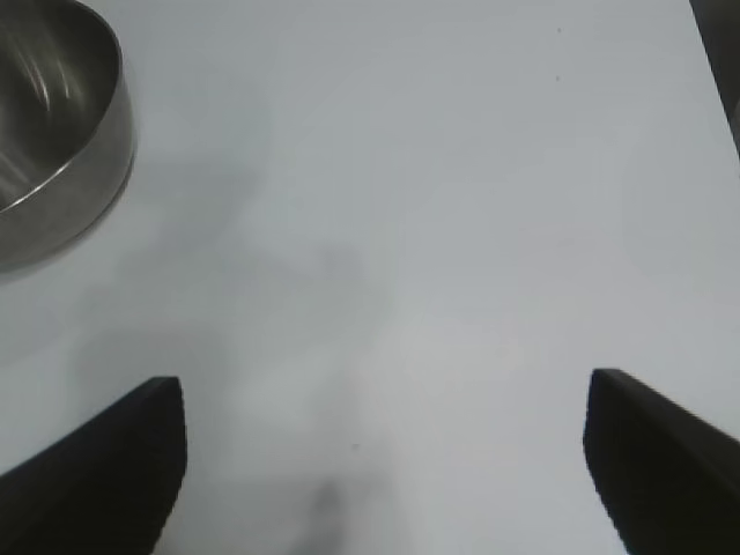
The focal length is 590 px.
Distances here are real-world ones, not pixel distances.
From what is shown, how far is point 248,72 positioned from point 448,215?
0.199 m

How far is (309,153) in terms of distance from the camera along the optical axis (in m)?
0.419

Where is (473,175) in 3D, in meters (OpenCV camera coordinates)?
(0.068, -0.062, 0.408)

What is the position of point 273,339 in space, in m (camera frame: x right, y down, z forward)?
(-0.059, 0.044, 0.346)

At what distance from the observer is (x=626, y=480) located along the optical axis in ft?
0.346

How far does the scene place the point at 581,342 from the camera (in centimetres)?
34.4

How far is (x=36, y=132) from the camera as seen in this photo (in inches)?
16.83

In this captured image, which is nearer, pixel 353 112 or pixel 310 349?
pixel 310 349

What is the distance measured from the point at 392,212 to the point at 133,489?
1.006 feet

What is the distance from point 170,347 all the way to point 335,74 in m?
0.243

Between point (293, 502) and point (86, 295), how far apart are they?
179mm

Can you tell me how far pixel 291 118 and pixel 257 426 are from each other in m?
0.226

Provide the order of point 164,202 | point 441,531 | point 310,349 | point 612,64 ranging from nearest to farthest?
point 441,531, point 310,349, point 164,202, point 612,64

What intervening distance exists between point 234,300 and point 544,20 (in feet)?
1.121

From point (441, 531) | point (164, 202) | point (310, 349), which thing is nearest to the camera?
point (441, 531)

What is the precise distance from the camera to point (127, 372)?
13.25 inches

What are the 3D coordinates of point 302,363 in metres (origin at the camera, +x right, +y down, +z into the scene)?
(-0.041, 0.057, 0.338)

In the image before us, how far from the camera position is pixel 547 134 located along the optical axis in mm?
426

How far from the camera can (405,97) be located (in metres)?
0.446

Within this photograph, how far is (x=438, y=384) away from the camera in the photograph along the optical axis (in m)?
0.331

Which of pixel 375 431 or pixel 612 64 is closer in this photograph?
pixel 375 431

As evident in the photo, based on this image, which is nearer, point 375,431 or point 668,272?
point 375,431

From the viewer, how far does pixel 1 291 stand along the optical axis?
36.4cm
